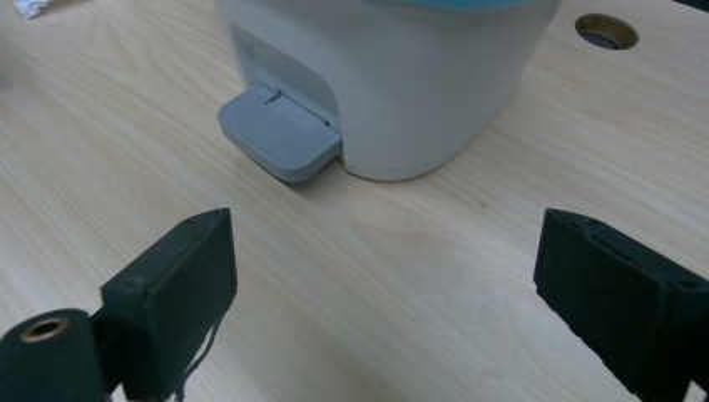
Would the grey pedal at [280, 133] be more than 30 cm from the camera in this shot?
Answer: nope
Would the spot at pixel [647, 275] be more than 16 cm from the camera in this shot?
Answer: nope
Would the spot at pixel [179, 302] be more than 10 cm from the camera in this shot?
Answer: nope
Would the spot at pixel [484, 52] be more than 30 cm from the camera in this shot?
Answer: nope
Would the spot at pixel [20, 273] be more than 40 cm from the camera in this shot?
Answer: nope
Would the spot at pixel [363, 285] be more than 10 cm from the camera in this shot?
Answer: yep
